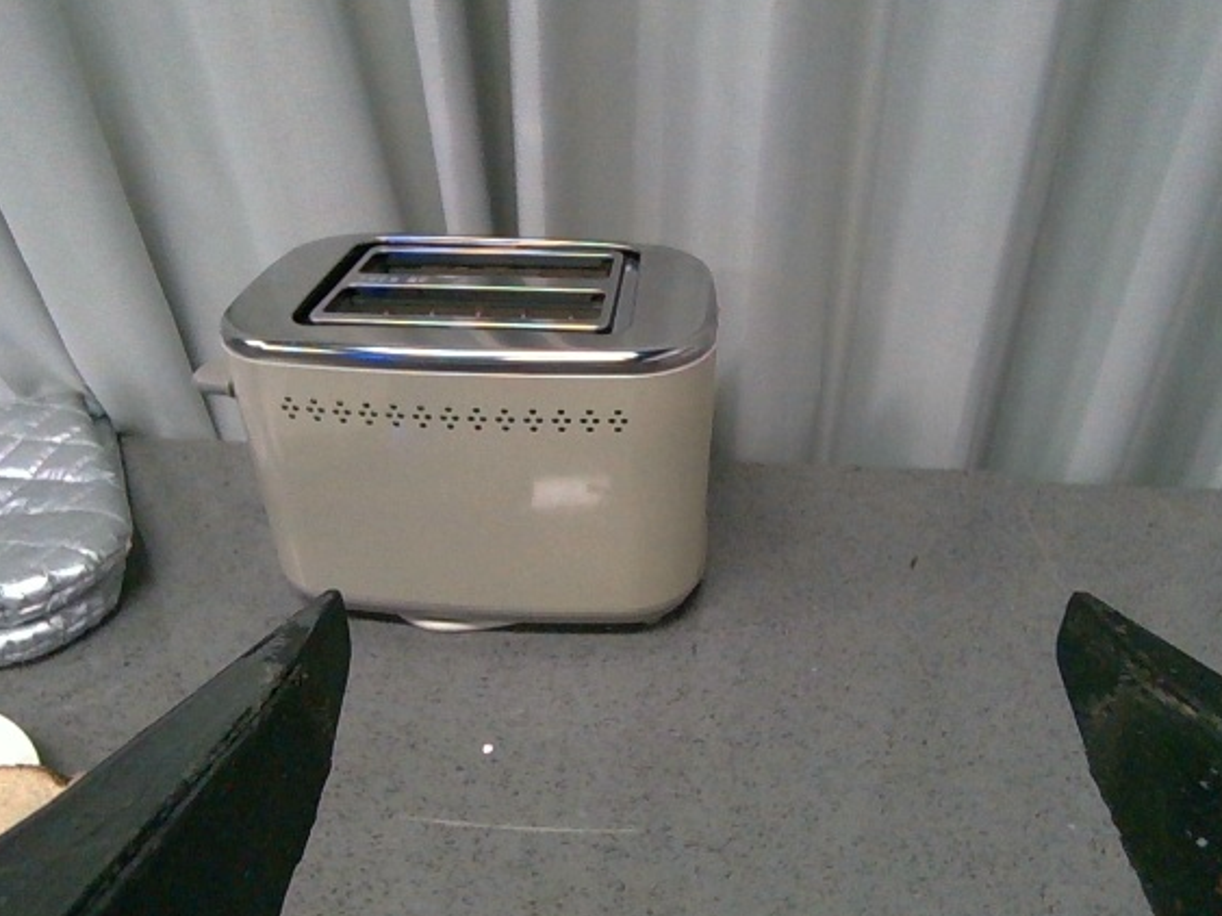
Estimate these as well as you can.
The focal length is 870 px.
Operator: how wide the toaster is?
Robot: ~0.235 metres
Operator: please estimate depth for the toaster
Robot: ~0.411 metres
